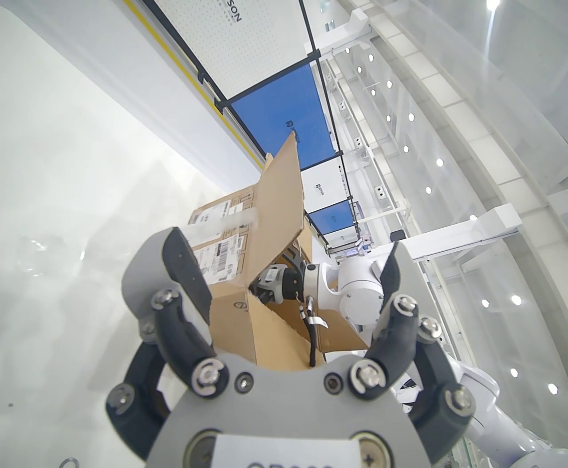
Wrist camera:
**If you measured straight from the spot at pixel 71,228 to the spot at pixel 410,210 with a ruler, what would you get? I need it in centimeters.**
692.8

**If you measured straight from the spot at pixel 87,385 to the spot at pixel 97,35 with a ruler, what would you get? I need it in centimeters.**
180.6

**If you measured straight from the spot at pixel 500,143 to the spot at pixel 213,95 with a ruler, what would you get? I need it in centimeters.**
567.6

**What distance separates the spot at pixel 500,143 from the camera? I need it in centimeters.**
416.1

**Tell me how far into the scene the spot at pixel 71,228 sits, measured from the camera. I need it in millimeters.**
236

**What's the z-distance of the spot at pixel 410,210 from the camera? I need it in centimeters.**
603.1

